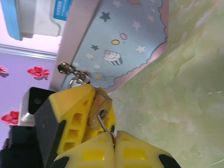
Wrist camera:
### Find which of pixel <38, 48> and the brass padlock at pixel <100, 105> lies farther from the camera.
Comparing the brass padlock at pixel <100, 105> and pixel <38, 48>, the more distant object is pixel <38, 48>.

### how much further back is pixel <3, 77> compared to pixel <67, 62>
Seen from the camera, pixel <3, 77> lies further off than pixel <67, 62> by about 0.598 meters.

### Depth of pixel <202, 18> from the viewer?
In this image, the depth of pixel <202, 18> is roughly 0.131 meters.

### depth from camera for pixel <204, 6>
Relative to the camera, pixel <204, 6> sits at a depth of 0.130 meters.

### Give me the depth of pixel <37, 139>.
Pixel <37, 139> is at a depth of 0.129 meters.

### please estimate depth for pixel <32, 84>
The estimated depth of pixel <32, 84> from the camera is 0.792 meters.

### how far is it the brass padlock at pixel <100, 105> to pixel <32, 84>
The estimated distance from pixel <32, 84> to the brass padlock at pixel <100, 105> is 0.802 meters.

